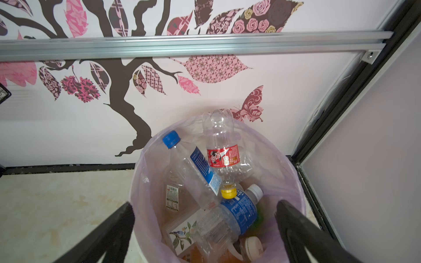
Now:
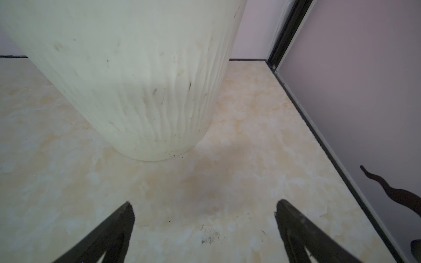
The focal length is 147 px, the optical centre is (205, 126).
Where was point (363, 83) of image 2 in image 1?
[374, 225]
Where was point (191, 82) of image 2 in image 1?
out of view
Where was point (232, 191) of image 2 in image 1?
out of view
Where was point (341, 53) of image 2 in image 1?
[354, 188]
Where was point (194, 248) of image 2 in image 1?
out of view
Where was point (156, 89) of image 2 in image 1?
out of view
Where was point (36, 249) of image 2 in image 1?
out of view
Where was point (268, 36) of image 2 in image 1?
[291, 142]
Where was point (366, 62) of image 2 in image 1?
[375, 209]
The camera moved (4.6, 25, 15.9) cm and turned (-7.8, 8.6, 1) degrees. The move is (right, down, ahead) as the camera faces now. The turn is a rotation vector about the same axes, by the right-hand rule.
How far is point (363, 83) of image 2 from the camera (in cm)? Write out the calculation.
Same point in image 1: (374, 225)
Lens distortion: small, but non-square pixels can throw off triangulation
Depth by eye ≈ 29.7 cm
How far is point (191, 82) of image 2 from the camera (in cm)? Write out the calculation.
Same point in image 1: out of view, so can't triangulate
Depth by eye ≈ 14.5 cm
